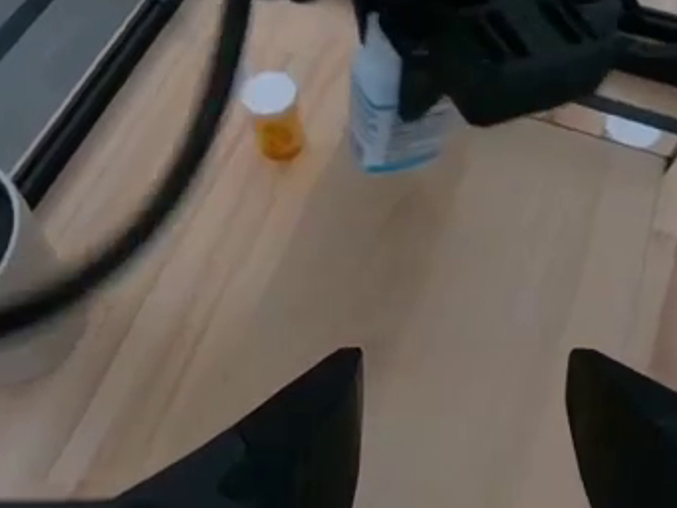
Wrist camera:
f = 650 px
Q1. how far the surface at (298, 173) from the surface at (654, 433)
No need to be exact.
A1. Roughly 516 mm.

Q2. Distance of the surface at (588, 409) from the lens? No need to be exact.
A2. The depth is 92 mm.

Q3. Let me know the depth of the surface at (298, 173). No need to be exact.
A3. It's about 575 mm away.

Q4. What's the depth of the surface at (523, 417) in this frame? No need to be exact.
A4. It's roughly 317 mm from the lens.

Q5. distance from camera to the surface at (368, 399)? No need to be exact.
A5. I'd say 327 mm.

